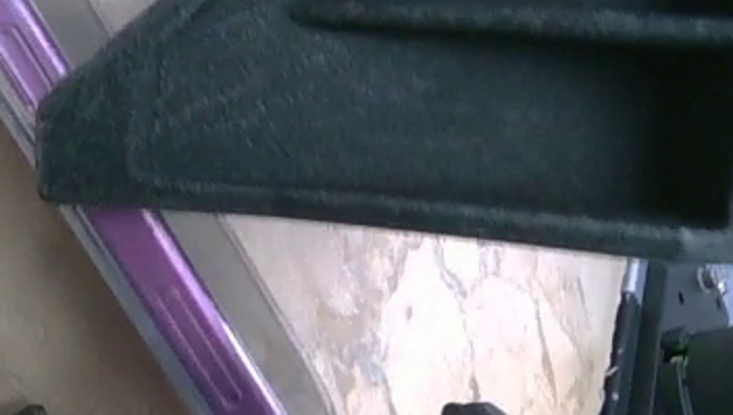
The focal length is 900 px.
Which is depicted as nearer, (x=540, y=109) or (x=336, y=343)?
(x=540, y=109)

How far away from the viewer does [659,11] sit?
0.105m

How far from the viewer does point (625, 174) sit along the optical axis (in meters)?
0.107

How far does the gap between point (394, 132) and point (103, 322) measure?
0.086 m

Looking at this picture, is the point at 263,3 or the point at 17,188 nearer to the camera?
the point at 263,3

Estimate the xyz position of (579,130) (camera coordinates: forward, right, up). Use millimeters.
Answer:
(106, 24, 9)

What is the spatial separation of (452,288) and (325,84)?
180 mm

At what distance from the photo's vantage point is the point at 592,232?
3.85 inches

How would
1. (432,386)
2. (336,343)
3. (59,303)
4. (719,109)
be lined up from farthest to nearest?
(432,386)
(336,343)
(59,303)
(719,109)

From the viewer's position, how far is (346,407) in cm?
21.8

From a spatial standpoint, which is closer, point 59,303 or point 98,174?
point 98,174

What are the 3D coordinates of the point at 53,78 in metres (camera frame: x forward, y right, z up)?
(0.115, -0.041, 0.017)

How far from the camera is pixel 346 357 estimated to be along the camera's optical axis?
0.735ft

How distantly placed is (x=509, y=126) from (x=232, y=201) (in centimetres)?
3.3

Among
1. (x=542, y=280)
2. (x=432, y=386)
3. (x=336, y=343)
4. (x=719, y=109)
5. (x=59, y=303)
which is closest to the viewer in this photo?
(x=719, y=109)

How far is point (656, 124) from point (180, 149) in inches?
2.18

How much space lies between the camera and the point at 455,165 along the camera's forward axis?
106 mm

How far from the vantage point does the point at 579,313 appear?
350 mm

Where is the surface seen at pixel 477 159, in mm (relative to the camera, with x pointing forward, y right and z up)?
(106, 13, 5)

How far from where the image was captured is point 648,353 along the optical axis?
0.370 m

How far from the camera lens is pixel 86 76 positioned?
0.340 feet

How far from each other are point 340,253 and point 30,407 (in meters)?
0.109

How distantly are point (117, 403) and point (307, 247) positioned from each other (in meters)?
0.074
